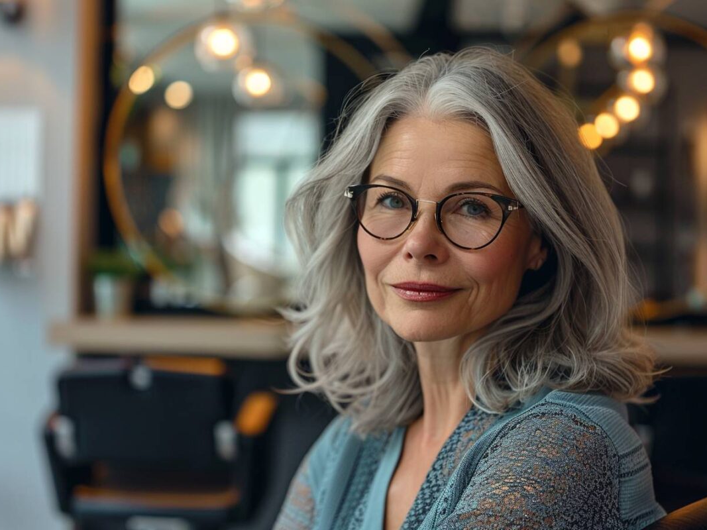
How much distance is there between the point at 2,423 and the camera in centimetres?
369

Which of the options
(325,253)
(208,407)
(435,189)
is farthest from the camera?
(208,407)

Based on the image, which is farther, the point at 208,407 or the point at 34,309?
the point at 34,309

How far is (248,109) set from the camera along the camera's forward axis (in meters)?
3.98

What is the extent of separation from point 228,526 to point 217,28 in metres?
2.08

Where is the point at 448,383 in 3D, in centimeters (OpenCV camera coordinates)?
(14, 18, 137)

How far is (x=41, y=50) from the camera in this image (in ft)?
12.3

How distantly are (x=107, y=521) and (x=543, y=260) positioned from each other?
198 cm

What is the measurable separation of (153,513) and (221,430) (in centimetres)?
37

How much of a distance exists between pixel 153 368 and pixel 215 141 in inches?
63.5

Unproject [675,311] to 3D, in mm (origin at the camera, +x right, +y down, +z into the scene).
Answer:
(1362, 195, 3840)

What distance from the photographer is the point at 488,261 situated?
1.24m

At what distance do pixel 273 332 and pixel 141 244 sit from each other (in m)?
0.87

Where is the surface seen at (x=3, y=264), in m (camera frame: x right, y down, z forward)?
(-1.40, 0.00, 3.65)

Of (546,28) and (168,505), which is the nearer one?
(168,505)

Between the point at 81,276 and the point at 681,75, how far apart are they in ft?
8.71

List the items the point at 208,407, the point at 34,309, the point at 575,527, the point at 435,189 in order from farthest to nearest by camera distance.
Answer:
1. the point at 34,309
2. the point at 208,407
3. the point at 435,189
4. the point at 575,527

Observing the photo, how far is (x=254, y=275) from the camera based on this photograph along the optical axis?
13.0ft

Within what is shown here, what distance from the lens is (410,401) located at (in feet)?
4.87

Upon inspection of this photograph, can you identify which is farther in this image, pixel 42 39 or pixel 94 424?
pixel 42 39

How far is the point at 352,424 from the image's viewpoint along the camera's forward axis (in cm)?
147

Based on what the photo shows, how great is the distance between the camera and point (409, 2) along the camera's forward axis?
155 inches

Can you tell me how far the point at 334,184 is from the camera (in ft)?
4.59
